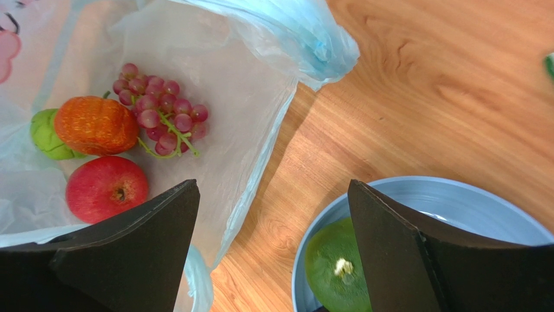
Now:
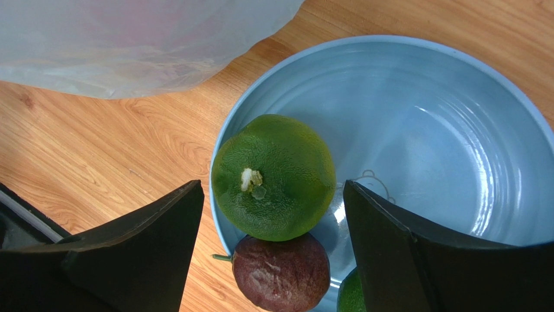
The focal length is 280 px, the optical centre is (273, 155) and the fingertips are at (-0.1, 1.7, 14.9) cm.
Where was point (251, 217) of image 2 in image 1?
[337, 296]
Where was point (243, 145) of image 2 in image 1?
[340, 240]
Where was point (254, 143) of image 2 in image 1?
[349, 241]
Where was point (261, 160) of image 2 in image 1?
[353, 255]
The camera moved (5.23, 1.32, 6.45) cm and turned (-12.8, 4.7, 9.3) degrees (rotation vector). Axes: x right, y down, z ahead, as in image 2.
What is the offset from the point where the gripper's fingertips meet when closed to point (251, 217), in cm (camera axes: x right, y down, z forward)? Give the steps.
Match in image 1: (337, 296)
Lens distortion: small
Corrected for the turn = (337, 296) rotated by (12.8, -4.7, -9.3) degrees = (324, 214)
Shift in x = 324 − 251 = 73 px
Pixels from centre = 324 − 273 = 51 px
Depth = (focal length × move right − pixels from centre × move ahead) ÷ shift = (280 × 5.23 − 51 × 6.45) ÷ 73 = (1464.4 − 328.95) ÷ 73 = 1135.45 ÷ 73 = 15.6 cm
Right of the camera = (x − centre x) × depth ÷ focal length = (251 − 273) × 15.6 ÷ 280 = -1.2 cm
Down from the camera = (y − centre y) × depth ÷ focal length = (217 − 155) × 15.6 ÷ 280 = 3.5 cm
Offset = (right, down, depth) − fingertips = (-1.2, 3.5, 15.6) − (-0.1, 1.7, 14.9) = (-1.1, 1.8, 0.7) cm
Would the fingertips close on that exact spot? maybe
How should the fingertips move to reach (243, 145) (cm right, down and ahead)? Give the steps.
Match in image 1: (340, 240)
Lens distortion: small
Corrected for the turn = (340, 240) rotated by (12.8, -4.7, -9.3) degrees = (321, 165)
Shift in x = 321 − 243 = 78 px
Pixels from centre = 321 − 273 = 48 px
Depth = (focal length × move right − pixels from centre × move ahead) ÷ shift = (280 × 5.23 − 48 × 6.45) ÷ 78 = (1464.4 − 309.6) ÷ 78 = 1154.8 ÷ 78 = 14.8 cm
Right of the camera = (x − centre x) × depth ÷ focal length = (243 − 273) × 14.8 ÷ 280 = -1.6 cm
Down from the camera = (y − centre y) × depth ÷ focal length = (145 − 155) × 14.8 ÷ 280 = -0.5 cm
Offset = (right, down, depth) − fingertips = (-1.6, -0.5, 14.8) − (-0.1, 1.7, 14.9) = (-1.5, -2.2, -0.1) cm
Would the fingertips close on that exact spot? no
